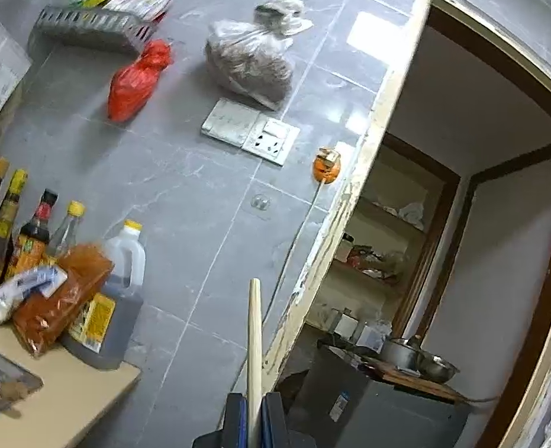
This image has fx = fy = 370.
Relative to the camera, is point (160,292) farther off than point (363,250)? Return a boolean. False
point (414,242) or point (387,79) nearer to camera point (387,79)
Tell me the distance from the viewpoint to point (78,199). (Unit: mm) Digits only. 656
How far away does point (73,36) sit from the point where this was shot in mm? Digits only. 648
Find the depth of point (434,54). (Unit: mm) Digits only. 1452
